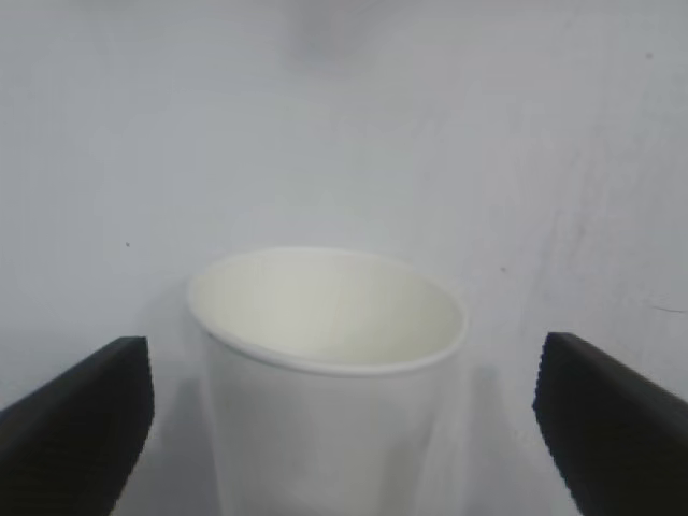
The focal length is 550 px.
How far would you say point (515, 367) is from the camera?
0.170 m

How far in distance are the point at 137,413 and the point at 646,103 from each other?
0.149 meters

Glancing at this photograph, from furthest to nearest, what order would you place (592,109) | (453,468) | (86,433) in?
(453,468)
(592,109)
(86,433)

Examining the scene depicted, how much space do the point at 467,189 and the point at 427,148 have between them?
0.055 feet

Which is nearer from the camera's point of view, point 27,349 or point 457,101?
point 457,101

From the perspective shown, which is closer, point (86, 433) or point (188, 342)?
point (86, 433)

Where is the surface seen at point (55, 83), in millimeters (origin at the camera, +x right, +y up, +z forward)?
(-92, 50, 175)

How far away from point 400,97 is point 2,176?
0.433 feet

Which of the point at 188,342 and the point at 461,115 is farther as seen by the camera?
the point at 188,342

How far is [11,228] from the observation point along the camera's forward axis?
0.186 m

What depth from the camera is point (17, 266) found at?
188mm

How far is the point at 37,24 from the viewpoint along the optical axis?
17.3 cm

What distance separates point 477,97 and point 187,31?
0.088 m

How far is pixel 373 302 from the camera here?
0.172 metres

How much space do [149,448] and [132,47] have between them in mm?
132

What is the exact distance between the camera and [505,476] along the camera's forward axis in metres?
0.176

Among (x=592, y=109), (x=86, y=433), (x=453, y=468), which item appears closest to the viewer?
(x=86, y=433)

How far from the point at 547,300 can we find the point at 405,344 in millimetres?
44

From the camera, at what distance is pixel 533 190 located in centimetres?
16.1

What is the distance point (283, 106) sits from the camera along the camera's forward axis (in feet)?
0.547

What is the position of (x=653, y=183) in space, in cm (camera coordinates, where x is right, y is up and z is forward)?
(8.4, 1.7, 15.6)

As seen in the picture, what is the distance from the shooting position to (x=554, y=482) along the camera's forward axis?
17.4cm

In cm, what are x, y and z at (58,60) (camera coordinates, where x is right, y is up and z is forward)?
(-9.1, 5.7, 17.4)
